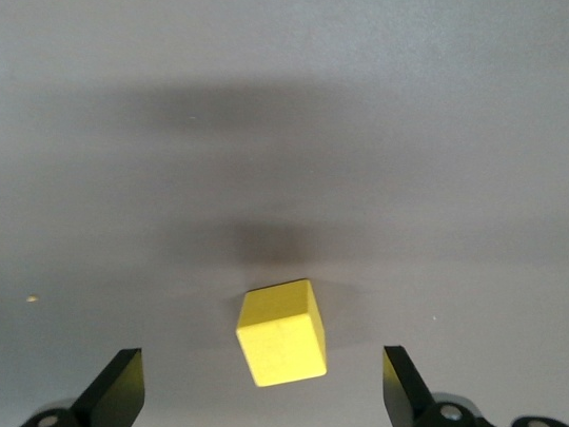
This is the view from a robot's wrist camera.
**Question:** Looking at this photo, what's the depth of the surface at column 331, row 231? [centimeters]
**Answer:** 29.0 centimeters

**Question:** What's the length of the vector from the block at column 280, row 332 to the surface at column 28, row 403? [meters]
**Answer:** 0.260 meters

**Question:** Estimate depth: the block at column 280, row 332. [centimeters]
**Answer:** 26.2 centimeters

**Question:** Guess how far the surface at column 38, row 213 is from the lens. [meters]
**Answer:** 0.301 meters

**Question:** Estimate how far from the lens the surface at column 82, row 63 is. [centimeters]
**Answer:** 26.3 centimeters

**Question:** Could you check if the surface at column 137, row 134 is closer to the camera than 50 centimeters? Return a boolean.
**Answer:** True

